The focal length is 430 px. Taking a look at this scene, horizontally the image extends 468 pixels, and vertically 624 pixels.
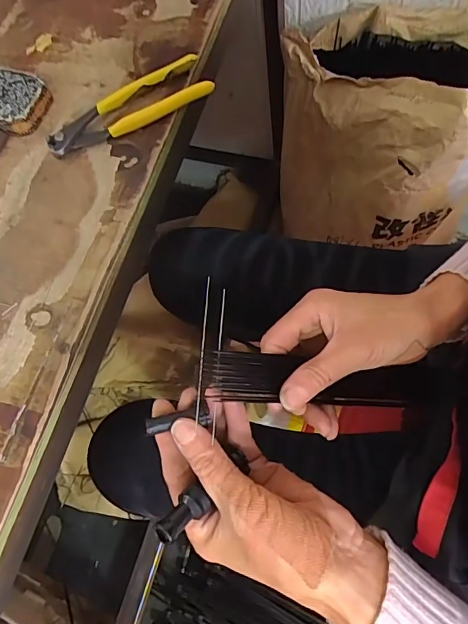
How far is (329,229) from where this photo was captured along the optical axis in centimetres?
76.5

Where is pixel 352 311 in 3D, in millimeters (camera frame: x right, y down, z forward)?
(80, -1, 286)

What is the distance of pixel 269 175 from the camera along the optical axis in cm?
104.5

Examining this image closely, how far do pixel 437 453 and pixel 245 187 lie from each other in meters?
0.83

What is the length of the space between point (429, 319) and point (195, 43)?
35.9 centimetres

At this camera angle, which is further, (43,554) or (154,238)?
(154,238)

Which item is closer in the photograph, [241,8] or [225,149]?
[241,8]

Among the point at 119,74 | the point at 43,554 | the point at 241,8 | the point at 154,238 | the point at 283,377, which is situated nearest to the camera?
the point at 283,377

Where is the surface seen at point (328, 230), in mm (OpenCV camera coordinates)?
(170, -146, 768)

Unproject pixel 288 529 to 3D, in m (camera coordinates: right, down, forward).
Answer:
(0.029, 0.116, 0.226)

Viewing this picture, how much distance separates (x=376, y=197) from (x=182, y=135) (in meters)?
0.54

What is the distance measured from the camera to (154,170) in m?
0.40

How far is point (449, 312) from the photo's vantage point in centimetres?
28.5

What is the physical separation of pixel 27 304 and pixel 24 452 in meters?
0.12

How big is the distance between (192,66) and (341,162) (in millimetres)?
325

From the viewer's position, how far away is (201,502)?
0.794ft

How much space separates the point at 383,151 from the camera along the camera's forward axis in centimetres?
59.8

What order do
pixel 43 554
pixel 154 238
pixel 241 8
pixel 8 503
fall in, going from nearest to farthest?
1. pixel 8 503
2. pixel 241 8
3. pixel 43 554
4. pixel 154 238

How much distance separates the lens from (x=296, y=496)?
0.862 feet

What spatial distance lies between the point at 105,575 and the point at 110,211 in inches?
35.80

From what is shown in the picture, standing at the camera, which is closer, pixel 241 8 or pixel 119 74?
pixel 119 74

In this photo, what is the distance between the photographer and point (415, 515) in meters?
0.36

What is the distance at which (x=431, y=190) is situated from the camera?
0.60 metres
